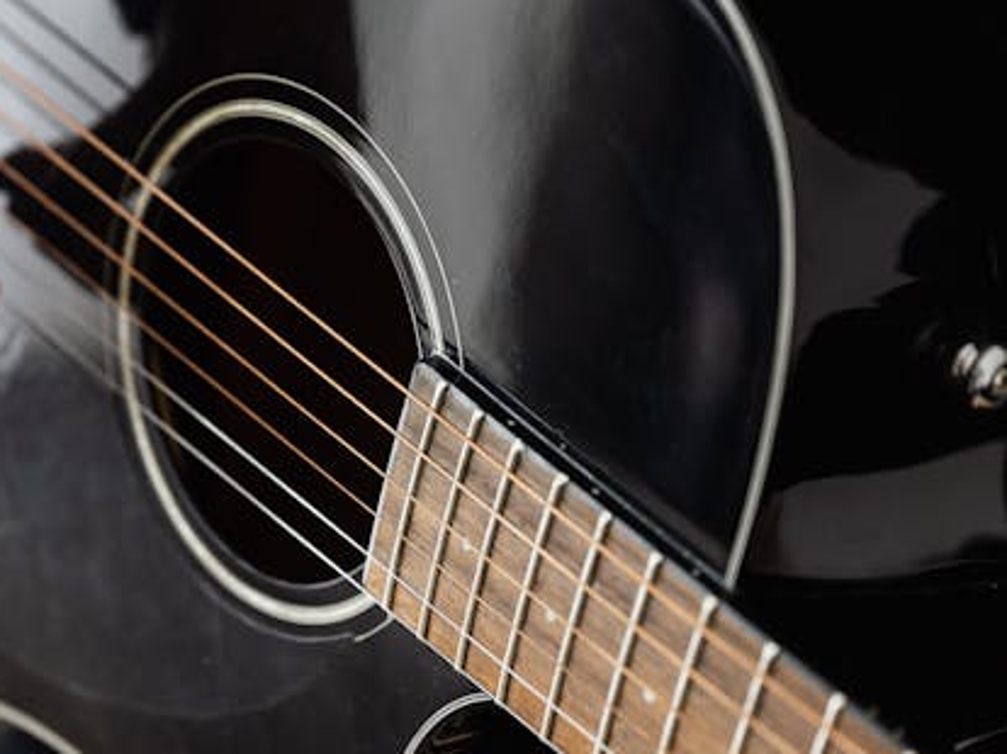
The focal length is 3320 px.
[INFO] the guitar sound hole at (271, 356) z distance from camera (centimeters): 73
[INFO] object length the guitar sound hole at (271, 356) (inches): 4
